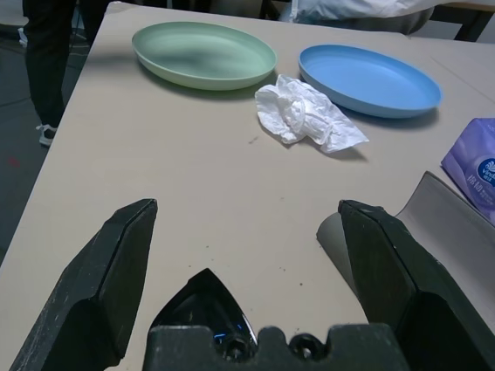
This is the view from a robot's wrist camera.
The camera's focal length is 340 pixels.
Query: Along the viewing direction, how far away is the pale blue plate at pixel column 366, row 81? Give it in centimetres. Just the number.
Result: 48
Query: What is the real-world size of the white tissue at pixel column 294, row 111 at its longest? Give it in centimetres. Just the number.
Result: 9
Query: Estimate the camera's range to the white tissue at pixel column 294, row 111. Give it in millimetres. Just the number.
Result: 340
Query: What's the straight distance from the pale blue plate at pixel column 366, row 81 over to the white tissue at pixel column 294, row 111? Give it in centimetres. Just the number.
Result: 21
